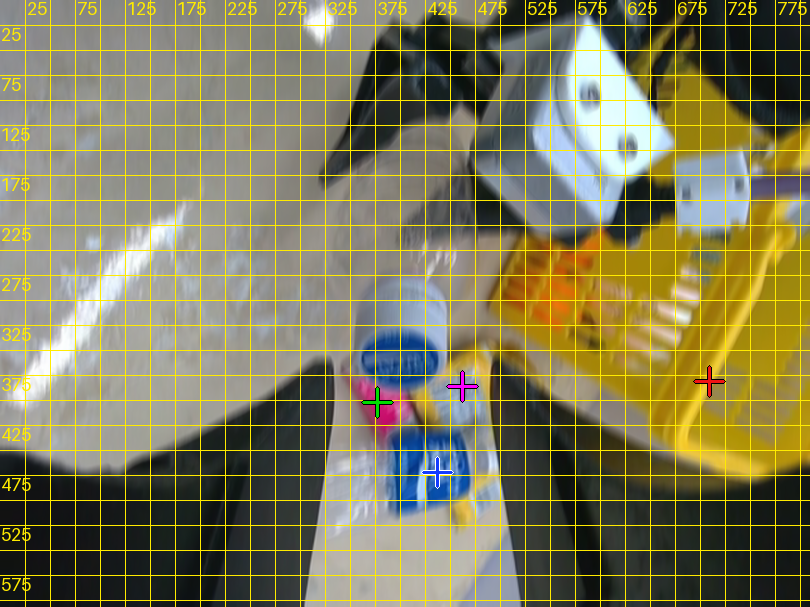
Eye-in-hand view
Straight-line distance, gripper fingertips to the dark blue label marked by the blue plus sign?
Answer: Around 32.0 cm
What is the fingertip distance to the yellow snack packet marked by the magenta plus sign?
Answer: Around 35.3 cm
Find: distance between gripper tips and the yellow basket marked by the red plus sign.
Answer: Around 24.8 cm
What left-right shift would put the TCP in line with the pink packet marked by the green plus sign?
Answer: Left 3.2 cm
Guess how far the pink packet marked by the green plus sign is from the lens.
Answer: Around 44.4 cm
